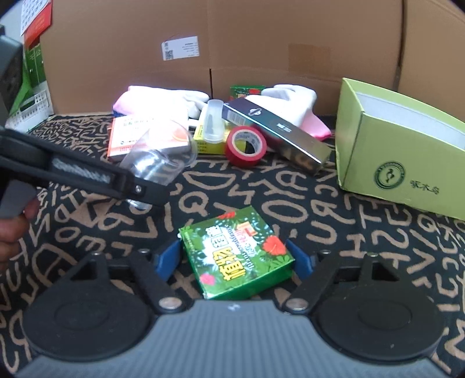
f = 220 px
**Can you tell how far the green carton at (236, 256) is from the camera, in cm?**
about 11.5 cm

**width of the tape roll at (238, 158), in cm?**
about 4.5 cm

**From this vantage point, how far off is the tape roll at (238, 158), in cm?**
about 23.1 cm

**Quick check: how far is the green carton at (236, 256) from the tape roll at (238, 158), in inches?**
about 5.3 in

